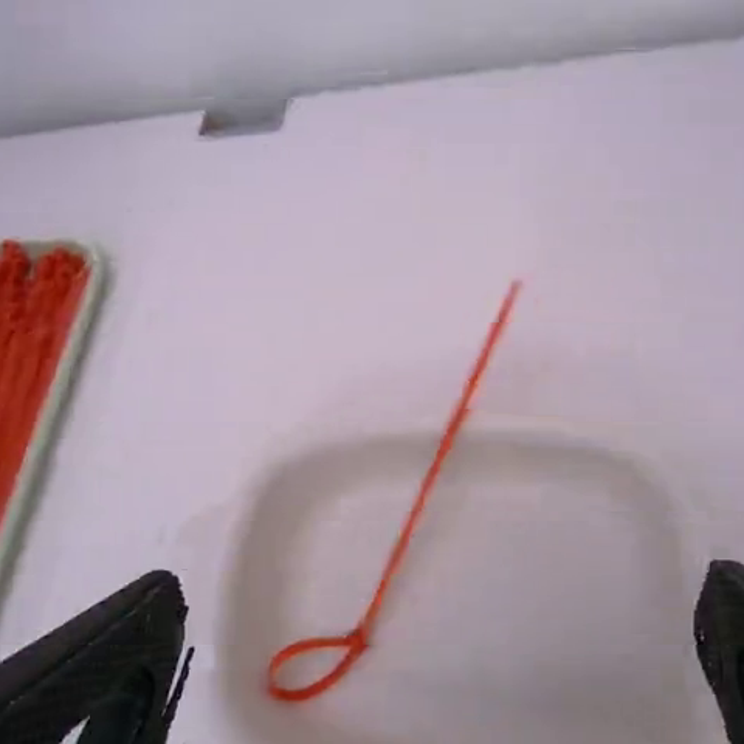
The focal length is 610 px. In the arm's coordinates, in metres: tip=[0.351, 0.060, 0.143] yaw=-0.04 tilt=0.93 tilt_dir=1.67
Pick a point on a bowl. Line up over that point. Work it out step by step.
Bowl: pixel (623, 496)
Where the gripper would land: (527, 649)
Error right in the image ≈ 0.046 m
Error up in the image ≈ 0.059 m
Image right, in the arm's axes = (cos(yaw), sin(yaw)) = (cos(-0.04), sin(-0.04)) = (0.999, -0.040)
Image up, in the arm's axes = (-sin(yaw), cos(yaw)) = (0.040, 0.999)
Move = error right * image right + error up * image up = 0.046 * (0.999, -0.040) + 0.059 * (0.040, 0.999) = (0.048, 0.057) m
Goal = tip + move = (0.351, 0.060) + (0.048, 0.057) = (0.399, 0.117) m
Length of the move = sqrt(0.048^2 + 0.057^2) = 0.075 m
Lined up before moving (within 0.02 m)? 0.075 >= 0.02, so no
